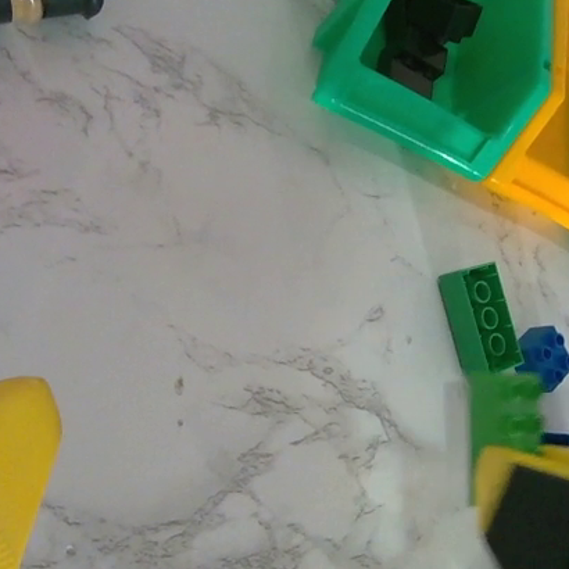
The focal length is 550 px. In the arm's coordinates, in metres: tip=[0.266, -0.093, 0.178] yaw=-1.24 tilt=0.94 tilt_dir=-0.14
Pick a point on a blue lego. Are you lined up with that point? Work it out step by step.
Blue lego: pixel (546, 357)
Spot straight below the gripper: (126, 401)
Error right in the picture ≈ 0.247 m
Error up in the picture ≈ 0.028 m
Picture right, in the arm's axes = (cos(yaw), sin(yaw)) = (cos(-1.24), sin(-1.24)) = (0.325, -0.946)
Picture up, in the arm's axes = (-sin(yaw), cos(yaw)) = (0.946, 0.325)
Move = error right * picture right + error up * picture up = 0.247 * (0.325, -0.946) + 0.028 * (0.946, 0.325) = (0.107, -0.225) m
Target = tip + move = (0.266, -0.093) + (0.107, -0.225) = (0.373, -0.318) m
Length of the move = sqrt(0.107^2 + (-0.225)^2) = 0.249 m
Lined up (within 0.02 m)? 0.249 >= 0.02, so no
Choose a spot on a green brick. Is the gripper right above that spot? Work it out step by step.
Green brick: pixel (472, 294)
Spot straight below the gripper: (126, 401)
Error right in the picture ≈ 0.186 m
Error up in the picture ≈ 0.062 m
Picture right, in the arm's axes = (cos(yaw), sin(yaw)) = (cos(-1.24), sin(-1.24)) = (0.325, -0.946)
Picture up, in the arm's axes = (-sin(yaw), cos(yaw)) = (0.946, 0.325)
Move = error right * picture right + error up * picture up = 0.186 * (0.325, -0.946) + 0.062 * (0.946, 0.325) = (0.119, -0.156) m
Target = tip + move = (0.266, -0.093) + (0.119, -0.156) = (0.385, -0.249) m
Length of the move = sqrt(0.119^2 + (-0.156)^2) = 0.196 m
Lined up (within 0.02 m)? 0.196 >= 0.02, so no
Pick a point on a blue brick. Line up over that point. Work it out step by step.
Blue brick: pixel (558, 436)
Spot straight below the gripper: (126, 401)
Error right in the picture ≈ 0.252 m
Error up in the picture ≈ -0.019 m
Picture right, in the arm's axes = (cos(yaw), sin(yaw)) = (cos(-1.24), sin(-1.24)) = (0.325, -0.946)
Picture up, in the arm's axes = (-sin(yaw), cos(yaw)) = (0.946, 0.325)
Move = error right * picture right + error up * picture up = 0.252 * (0.325, -0.946) + (-0.019) * (0.946, 0.325) = (0.064, -0.245) m
Target = tip + move = (0.266, -0.093) + (0.064, -0.245) = (0.330, -0.338) m
Length of the move = sqrt(0.064^2 + (-0.245)^2) = 0.253 m
Lined up to begin with (within 0.02 m)? 0.253 >= 0.02, so no
